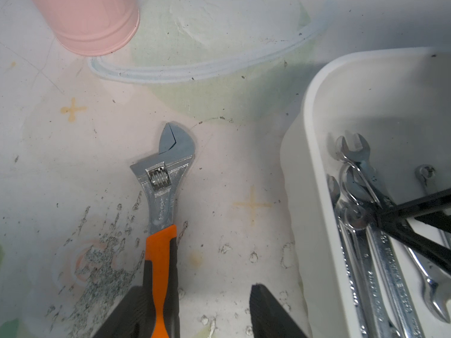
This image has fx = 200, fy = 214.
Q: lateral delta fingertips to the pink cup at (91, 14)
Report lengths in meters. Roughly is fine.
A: 0.09 m to the left
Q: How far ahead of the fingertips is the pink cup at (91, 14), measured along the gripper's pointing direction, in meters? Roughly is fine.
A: roughly 0.15 m
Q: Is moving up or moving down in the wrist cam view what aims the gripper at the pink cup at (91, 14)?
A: up
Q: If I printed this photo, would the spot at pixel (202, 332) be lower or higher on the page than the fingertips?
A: lower
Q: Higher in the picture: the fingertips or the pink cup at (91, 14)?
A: the pink cup at (91, 14)
